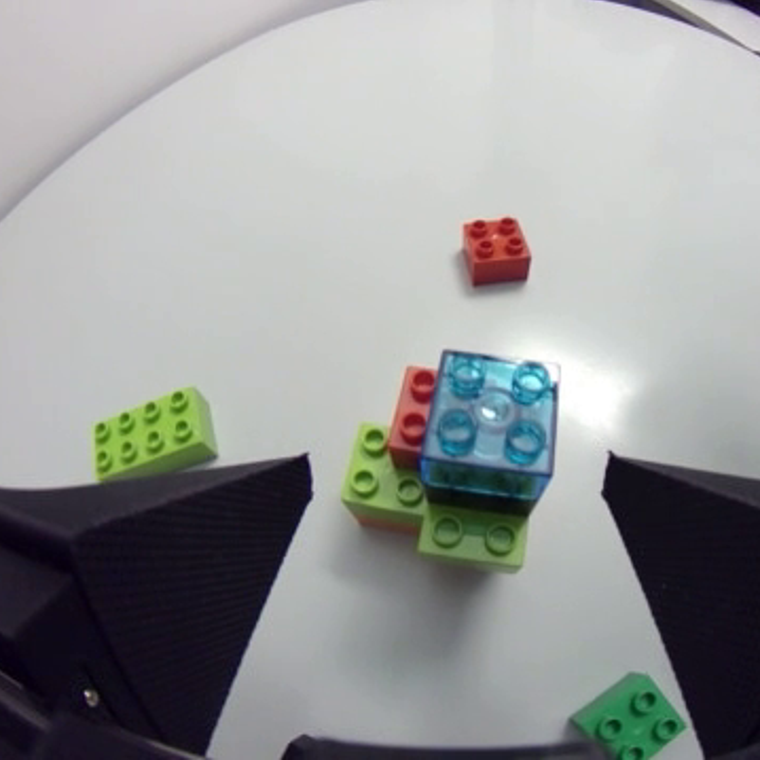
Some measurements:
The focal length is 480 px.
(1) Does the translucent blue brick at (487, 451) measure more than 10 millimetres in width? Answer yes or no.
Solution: yes
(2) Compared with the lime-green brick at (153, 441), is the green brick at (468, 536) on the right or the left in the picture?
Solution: right
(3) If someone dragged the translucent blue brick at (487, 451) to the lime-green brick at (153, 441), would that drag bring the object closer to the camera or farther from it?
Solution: farther
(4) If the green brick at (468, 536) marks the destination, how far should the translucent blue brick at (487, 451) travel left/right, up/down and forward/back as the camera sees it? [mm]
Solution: left by 3 millimetres, down by 32 millimetres, forward by 24 millimetres
